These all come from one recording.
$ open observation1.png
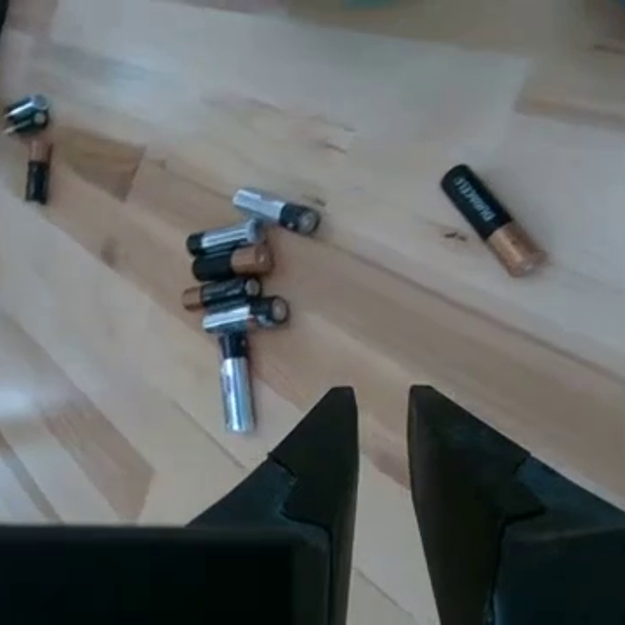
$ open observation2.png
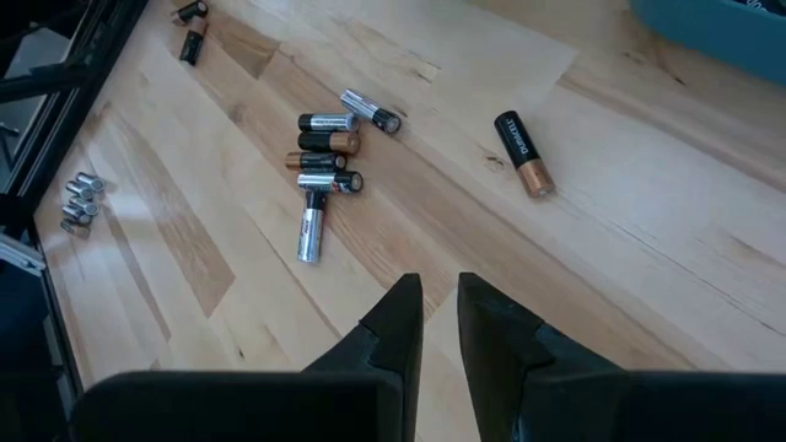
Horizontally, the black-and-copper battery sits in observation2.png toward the right.
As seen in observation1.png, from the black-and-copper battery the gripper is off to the left.
